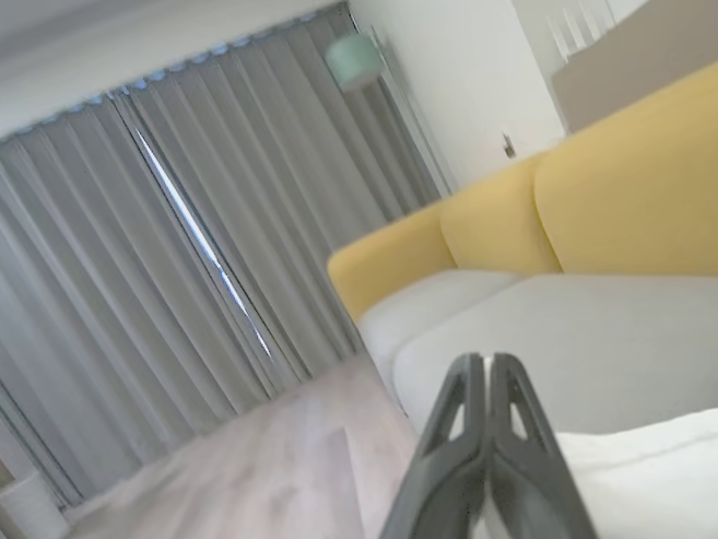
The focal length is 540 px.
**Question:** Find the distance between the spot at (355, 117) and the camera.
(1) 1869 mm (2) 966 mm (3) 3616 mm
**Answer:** (3)

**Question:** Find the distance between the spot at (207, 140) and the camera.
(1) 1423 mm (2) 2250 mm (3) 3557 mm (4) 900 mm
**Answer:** (3)

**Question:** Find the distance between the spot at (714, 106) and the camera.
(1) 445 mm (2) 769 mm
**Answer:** (2)

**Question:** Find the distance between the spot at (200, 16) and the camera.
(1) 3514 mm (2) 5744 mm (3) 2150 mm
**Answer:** (1)

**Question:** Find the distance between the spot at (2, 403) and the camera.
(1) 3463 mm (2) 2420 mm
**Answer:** (1)

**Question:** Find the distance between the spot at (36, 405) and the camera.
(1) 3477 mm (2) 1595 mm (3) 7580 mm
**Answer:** (1)

